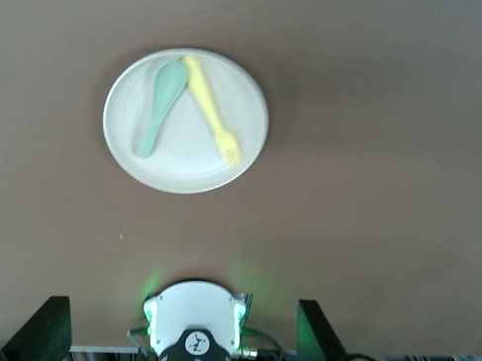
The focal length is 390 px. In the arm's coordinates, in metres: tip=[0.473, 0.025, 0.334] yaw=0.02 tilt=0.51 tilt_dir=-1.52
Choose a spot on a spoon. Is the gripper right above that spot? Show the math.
Spoon: pixel (171, 78)
Going straight down, the gripper lands at: (192, 67)
Gap right in the picture ≈ -0.024 m
Gap up in the picture ≈ -0.012 m
Picture right, in the arm's axes = (cos(yaw), sin(yaw)) = (cos(0.02), sin(0.02)) = (1.000, 0.020)
Picture up, in the arm's axes = (-sin(yaw), cos(yaw)) = (-0.020, 1.000)
Move = gap right × picture right + gap up × picture up = -0.024 × (1.000, 0.020) + (-0.012) × (-0.020, 1.000) = (-0.024, -0.012) m
Target = tip + move = (0.473, 0.025) + (-0.024, -0.012) = (0.449, 0.013) m
Distance to move = √((-0.024)² + (-0.012)²) = 0.027 m
Lined up (within 0.02 m)? 0.027 ≥ 0.02, so no
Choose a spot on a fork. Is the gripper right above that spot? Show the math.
Fork: pixel (227, 141)
Going straight down, the gripper lands at: (192, 67)
Gap right in the picture ≈ 0.041 m
Gap up in the picture ≈ -0.101 m
Picture right, in the arm's axes = (cos(yaw), sin(yaw)) = (cos(0.02), sin(0.02)) = (1.000, 0.020)
Picture up, in the arm's axes = (-sin(yaw), cos(yaw)) = (-0.020, 1.000)
Move = gap right × picture right + gap up × picture up = 0.041 × (1.000, 0.020) + (-0.101) × (-0.020, 1.000) = (0.043, -0.100) m
Target = tip + move = (0.473, 0.025) + (0.043, -0.100) = (0.516, -0.075) m
Distance to move = √(0.043² + (-0.100)²) = 0.109 m
Lined up (within 0.02 m)? 0.109 ≥ 0.02, so no
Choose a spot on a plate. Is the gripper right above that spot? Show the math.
Plate: pixel (184, 164)
Going straight down, the gripper lands at: (192, 67)
Gap right in the picture ≈ -0.017 m
Gap up in the picture ≈ -0.138 m
Picture right, in the arm's axes = (cos(yaw), sin(yaw)) = (cos(0.02), sin(0.02)) = (1.000, 0.020)
Picture up, in the arm's axes = (-sin(yaw), cos(yaw)) = (-0.020, 1.000)
Move = gap right × picture right + gap up × picture up = -0.017 × (1.000, 0.020) + (-0.138) × (-0.020, 1.000) = (-0.014, -0.138) m
Target = tip + move = (0.473, 0.025) + (-0.014, -0.138) = (0.459, -0.113) m
Distance to move = √((-0.014)² + (-0.138)²) = 0.139 m
Lined up (within 0.02 m)? 0.139 ≥ 0.02, so no
